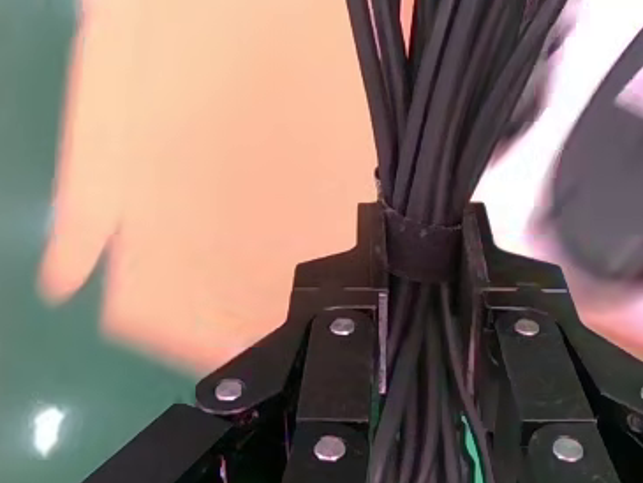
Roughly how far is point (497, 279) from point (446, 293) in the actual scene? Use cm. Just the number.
1.9
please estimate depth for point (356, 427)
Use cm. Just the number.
10.0
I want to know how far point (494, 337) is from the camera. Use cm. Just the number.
12.1
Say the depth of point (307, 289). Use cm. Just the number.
13.7
